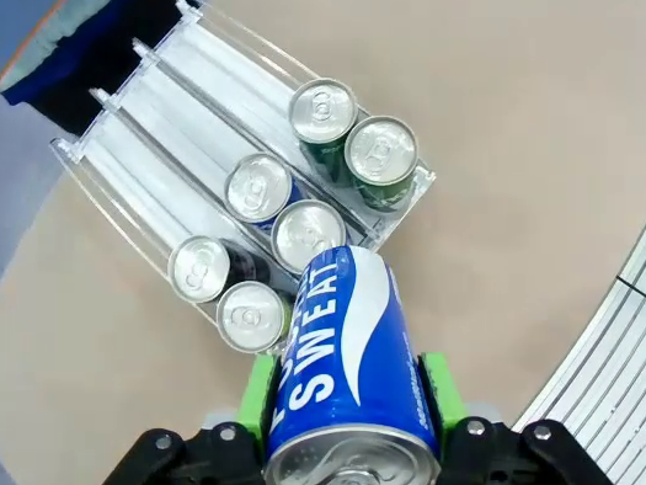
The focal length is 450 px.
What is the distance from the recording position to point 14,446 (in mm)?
473

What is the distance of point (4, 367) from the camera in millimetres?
489

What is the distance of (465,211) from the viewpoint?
1.403 feet

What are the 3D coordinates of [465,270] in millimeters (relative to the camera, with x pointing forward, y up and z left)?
(421, -28, -140)

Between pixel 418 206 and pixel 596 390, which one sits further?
pixel 596 390

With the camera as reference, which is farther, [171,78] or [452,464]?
[171,78]

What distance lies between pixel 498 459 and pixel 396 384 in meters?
0.035

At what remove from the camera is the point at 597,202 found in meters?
0.407

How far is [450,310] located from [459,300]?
0.013 meters

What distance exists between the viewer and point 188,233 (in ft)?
1.520

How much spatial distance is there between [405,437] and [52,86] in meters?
0.676

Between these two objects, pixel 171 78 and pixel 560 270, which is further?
pixel 171 78

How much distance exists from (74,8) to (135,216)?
0.292 m

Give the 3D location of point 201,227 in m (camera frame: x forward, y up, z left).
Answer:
(0.462, 0.016, 0.131)

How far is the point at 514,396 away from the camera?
0.397 metres

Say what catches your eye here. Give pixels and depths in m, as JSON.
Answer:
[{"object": "blue can", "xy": [345, 357], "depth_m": 0.123}, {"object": "dispenser", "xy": [166, 99], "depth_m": 0.492}]

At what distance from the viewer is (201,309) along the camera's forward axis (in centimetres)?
41.9

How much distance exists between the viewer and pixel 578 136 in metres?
0.419
